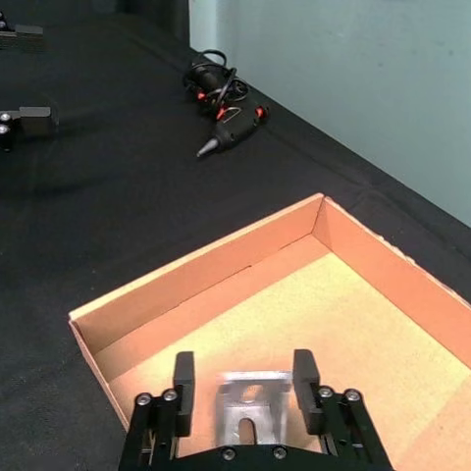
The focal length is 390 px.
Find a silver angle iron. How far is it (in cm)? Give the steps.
Location: (248, 414)
Opposite edges: (217, 408), (286, 408)
Apparent size = 286 - 217 = 69 px
Physical size: about 3.8 cm
Depth = focal length * physical size / apparent size = 390 * 3.8 / 69 = 21.5 cm
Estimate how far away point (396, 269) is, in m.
0.26
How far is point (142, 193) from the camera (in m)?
0.34
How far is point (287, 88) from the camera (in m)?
0.85
